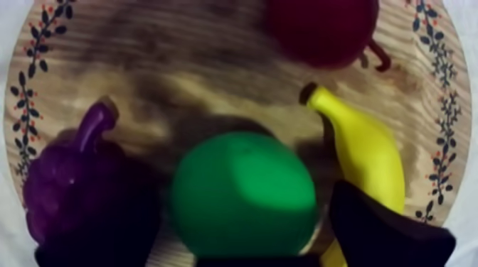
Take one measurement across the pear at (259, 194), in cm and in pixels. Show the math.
Physical size ~ 6.3 cm
Opposite edges: (170, 196), (315, 193)
Size in pixels = sqrt((315 - 170)**2 + (196 - 193)**2) = 145 px
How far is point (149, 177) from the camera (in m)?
0.153
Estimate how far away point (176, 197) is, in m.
0.114
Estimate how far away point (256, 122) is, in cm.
15.0
